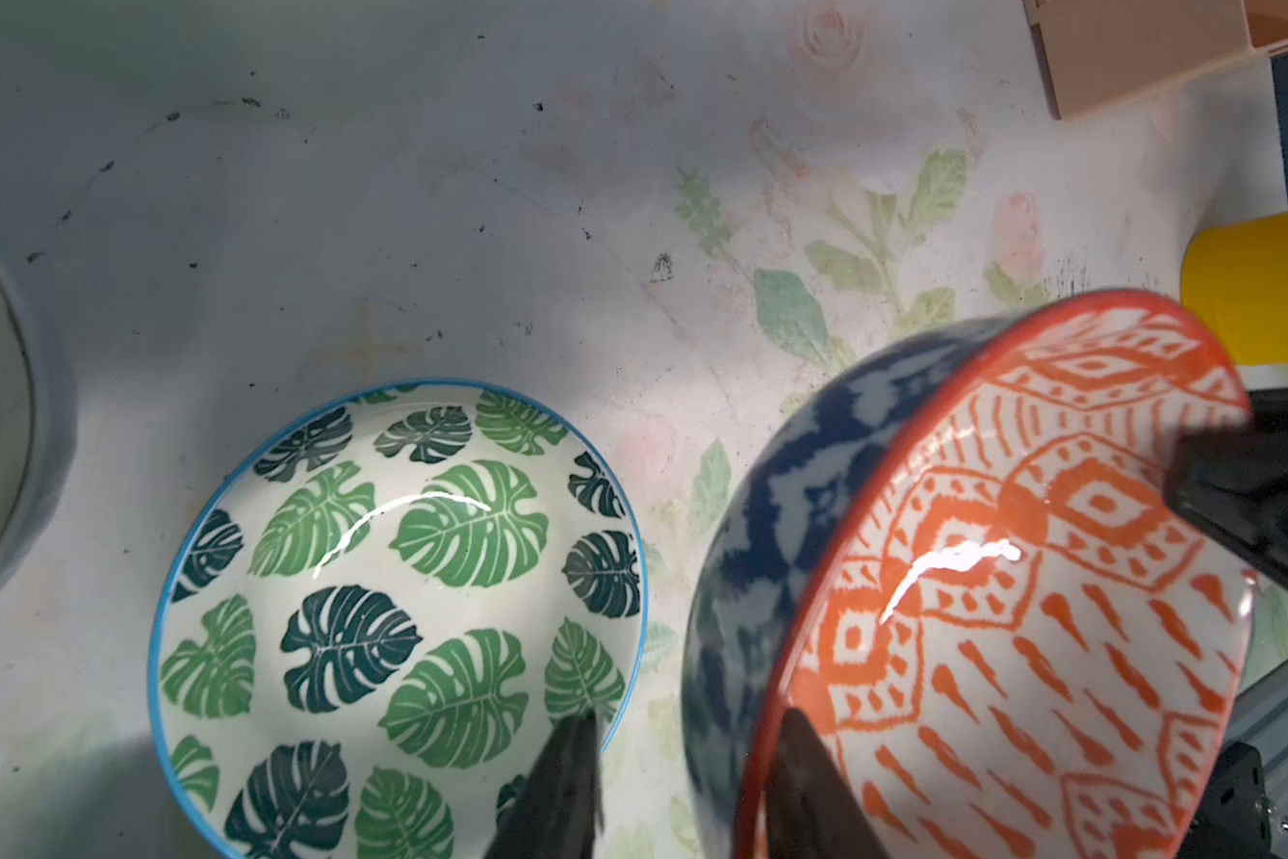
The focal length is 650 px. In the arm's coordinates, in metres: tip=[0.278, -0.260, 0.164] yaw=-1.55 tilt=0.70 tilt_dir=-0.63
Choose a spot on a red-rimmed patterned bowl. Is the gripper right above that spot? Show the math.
Red-rimmed patterned bowl: at (962, 587)
Going straight down, the gripper lands at: (682, 718)
Error right in the picture ≈ 0.079 m
Error up in the picture ≈ 0.004 m
Picture right, in the arm's axes = (cos(yaw), sin(yaw)) = (cos(-1.55), sin(-1.55)) = (0.021, -1.000)
Picture up, in the arm's axes = (-sin(yaw), cos(yaw)) = (1.000, 0.021)
Move = error right × picture right + error up × picture up = 0.079 × (0.021, -1.000) + 0.004 × (1.000, 0.021) = (0.006, -0.079) m
New position = tip + move = (0.278, -0.260) + (0.006, -0.079) = (0.284, -0.339) m
Distance to move = √(0.006² + (-0.079)²) = 0.079 m
Lined up (within 0.02 m)? 0.079 ≥ 0.02, so no
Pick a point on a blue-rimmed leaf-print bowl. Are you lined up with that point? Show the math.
Blue-rimmed leaf-print bowl: at (403, 608)
Going straight down, the gripper lands at: (682, 718)
Error right in the picture ≈ -0.026 m
Error up in the picture ≈ -0.018 m, after correcting for the viewing angle (in raw pixels, the point is above the landing spot)
Picture right, in the arm's axes = (cos(yaw), sin(yaw)) = (cos(-1.55), sin(-1.55)) = (0.021, -1.000)
Picture up, in the arm's axes = (-sin(yaw), cos(yaw)) = (1.000, 0.021)
Move = error right × picture right + error up × picture up = -0.026 × (0.021, -1.000) + (-0.018) × (1.000, 0.021) = (-0.019, 0.026) m
New position = tip + move = (0.278, -0.260) + (-0.019, 0.026) = (0.259, -0.234) m
Distance to move = √((-0.019)² + 0.026²) = 0.032 m
Lined up (within 0.02 m)? 0.032 ≥ 0.02, so no
